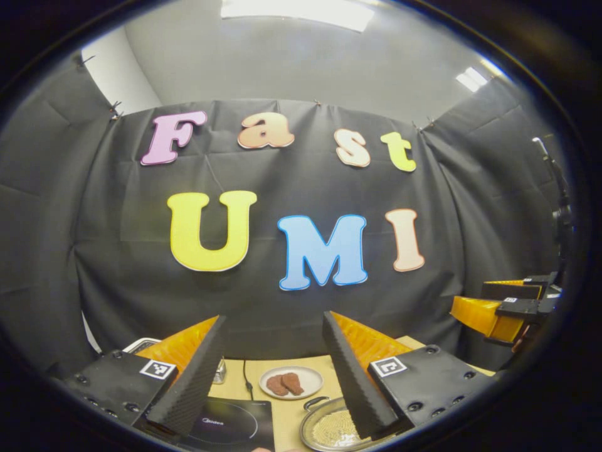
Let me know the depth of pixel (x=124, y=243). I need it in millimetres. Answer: Around 595 millimetres.
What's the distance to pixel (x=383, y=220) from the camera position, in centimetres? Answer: Around 87.9 centimetres.
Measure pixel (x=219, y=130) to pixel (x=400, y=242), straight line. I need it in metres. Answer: Around 1.085 metres.
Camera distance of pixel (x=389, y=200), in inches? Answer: Around 36.2 inches.
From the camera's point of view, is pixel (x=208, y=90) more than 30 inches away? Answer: Yep.
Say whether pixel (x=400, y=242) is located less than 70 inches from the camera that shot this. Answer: Yep.
